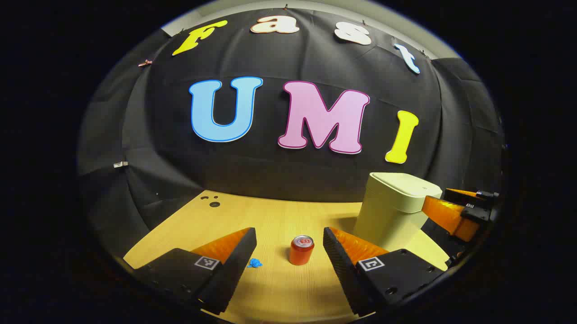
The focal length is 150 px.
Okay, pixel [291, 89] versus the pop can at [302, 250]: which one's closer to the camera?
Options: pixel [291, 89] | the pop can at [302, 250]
the pop can at [302, 250]

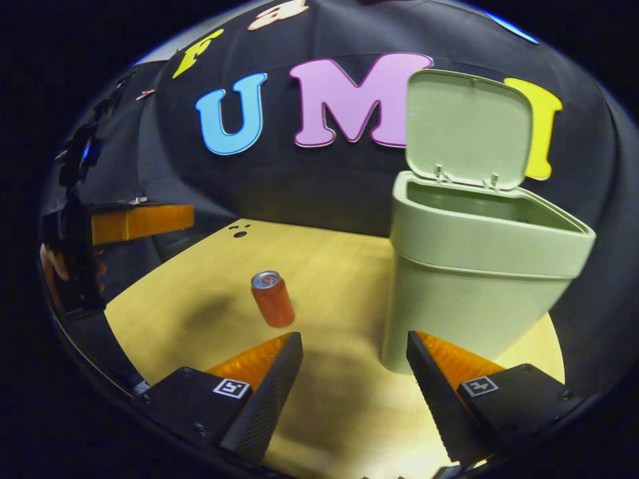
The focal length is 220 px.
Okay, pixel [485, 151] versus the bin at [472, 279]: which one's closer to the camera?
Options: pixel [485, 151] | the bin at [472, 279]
the bin at [472, 279]

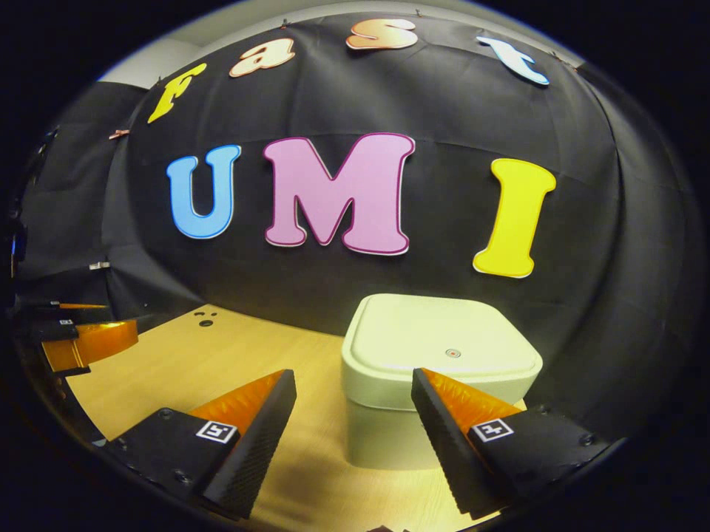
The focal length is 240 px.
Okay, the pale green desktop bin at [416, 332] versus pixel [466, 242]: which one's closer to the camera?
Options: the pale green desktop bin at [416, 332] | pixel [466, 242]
the pale green desktop bin at [416, 332]

